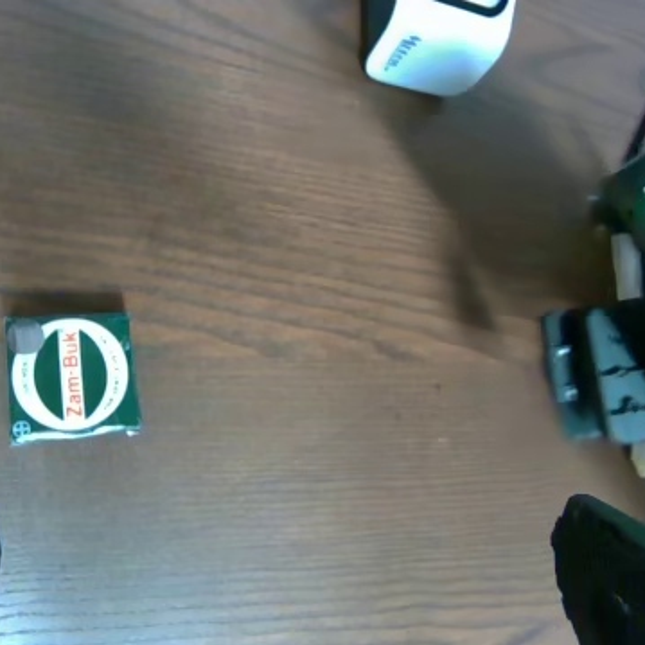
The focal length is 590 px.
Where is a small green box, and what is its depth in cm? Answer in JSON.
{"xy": [69, 351], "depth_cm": 29.5}
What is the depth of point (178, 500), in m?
0.326
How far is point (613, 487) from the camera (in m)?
0.435
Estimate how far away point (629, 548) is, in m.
0.077
